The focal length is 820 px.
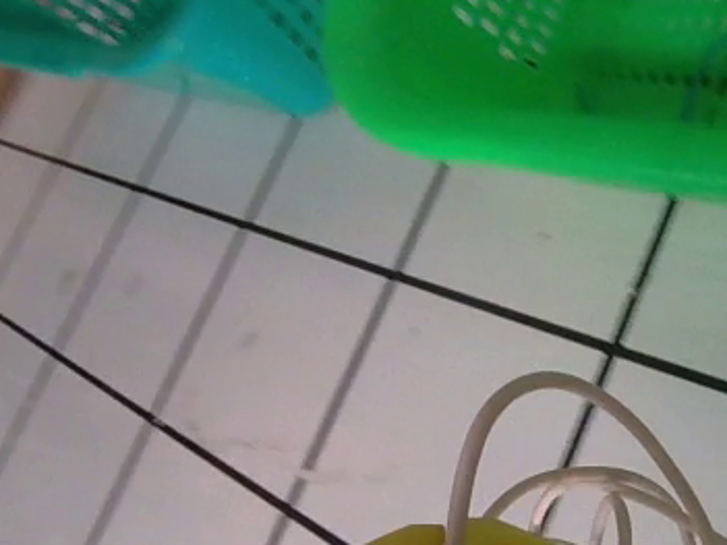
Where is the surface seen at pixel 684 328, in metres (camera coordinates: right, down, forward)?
(0.101, 0.018, 0.249)

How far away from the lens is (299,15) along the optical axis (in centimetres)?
34.4

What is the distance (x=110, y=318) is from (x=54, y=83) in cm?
22.4

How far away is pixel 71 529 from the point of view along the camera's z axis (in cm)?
39.3

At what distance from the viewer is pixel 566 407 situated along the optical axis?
0.264 m

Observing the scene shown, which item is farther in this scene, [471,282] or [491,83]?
[471,282]

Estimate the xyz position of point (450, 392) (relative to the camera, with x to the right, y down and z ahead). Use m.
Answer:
(0.032, 0.043, 0.294)

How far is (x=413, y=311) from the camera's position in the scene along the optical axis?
317mm

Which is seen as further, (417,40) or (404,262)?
(404,262)

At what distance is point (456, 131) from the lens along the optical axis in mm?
204

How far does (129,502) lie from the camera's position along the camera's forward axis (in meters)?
0.377

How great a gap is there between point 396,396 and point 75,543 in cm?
18.4

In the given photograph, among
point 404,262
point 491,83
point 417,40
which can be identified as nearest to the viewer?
point 417,40

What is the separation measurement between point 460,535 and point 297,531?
0.242 metres

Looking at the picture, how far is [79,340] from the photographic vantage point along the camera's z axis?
44.6 cm

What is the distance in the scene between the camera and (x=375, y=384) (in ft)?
1.036

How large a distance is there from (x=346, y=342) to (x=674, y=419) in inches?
5.38

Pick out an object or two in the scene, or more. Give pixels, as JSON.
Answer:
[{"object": "pale cable", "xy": [593, 477]}]
